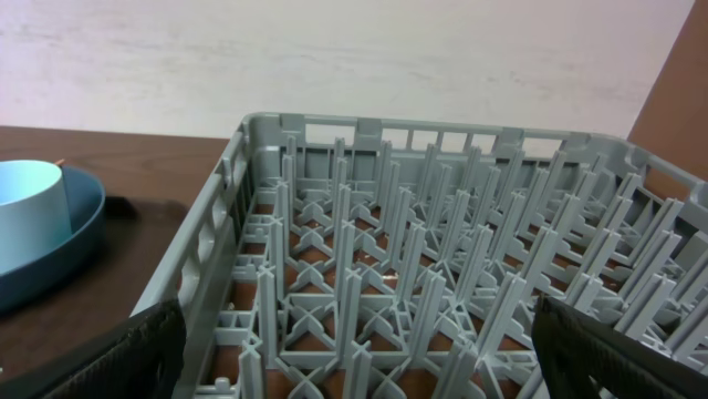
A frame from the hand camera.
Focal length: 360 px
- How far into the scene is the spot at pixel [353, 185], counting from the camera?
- 44.7 cm
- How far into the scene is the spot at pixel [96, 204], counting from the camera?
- 34.0 cm
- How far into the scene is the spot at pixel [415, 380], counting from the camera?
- 25.2 cm
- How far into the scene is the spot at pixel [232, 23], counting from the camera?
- 51.0 cm
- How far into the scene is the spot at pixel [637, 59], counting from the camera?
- 54.9 cm
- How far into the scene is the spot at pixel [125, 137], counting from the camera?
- 56.3 cm
